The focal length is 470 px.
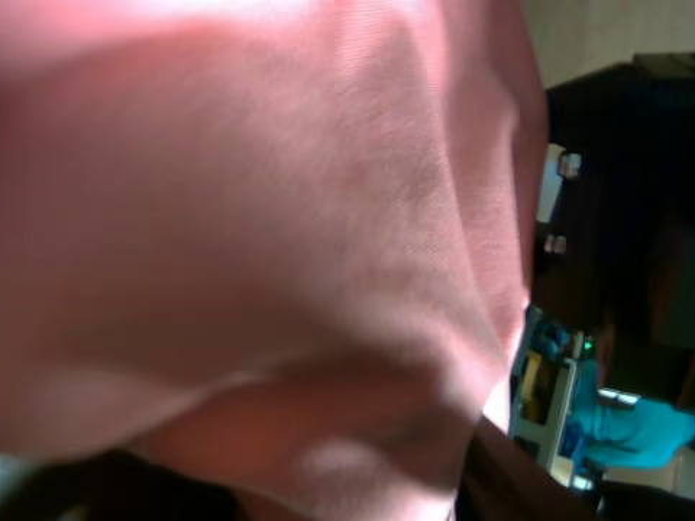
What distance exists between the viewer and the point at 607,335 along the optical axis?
114 mm

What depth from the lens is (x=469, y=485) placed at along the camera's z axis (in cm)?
7.9

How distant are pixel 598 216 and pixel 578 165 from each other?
0.014 metres

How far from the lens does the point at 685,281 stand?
3.77 inches

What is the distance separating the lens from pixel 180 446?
2.71 inches

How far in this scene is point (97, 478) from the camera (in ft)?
0.207

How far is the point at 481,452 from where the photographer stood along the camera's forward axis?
0.079 metres

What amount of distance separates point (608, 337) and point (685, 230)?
1.23 inches

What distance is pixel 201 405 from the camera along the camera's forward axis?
0.071 metres

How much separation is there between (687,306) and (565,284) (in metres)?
0.031

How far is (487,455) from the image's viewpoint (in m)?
0.077

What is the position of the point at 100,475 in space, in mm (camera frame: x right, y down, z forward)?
(-34, 30, 64)

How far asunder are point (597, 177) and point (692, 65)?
3.2 cm

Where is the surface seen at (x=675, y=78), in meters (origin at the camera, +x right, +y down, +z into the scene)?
(0.071, -0.039, 0.102)

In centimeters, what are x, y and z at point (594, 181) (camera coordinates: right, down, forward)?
(6.0, -1.9, 11.4)

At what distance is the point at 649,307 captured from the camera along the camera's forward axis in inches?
4.17
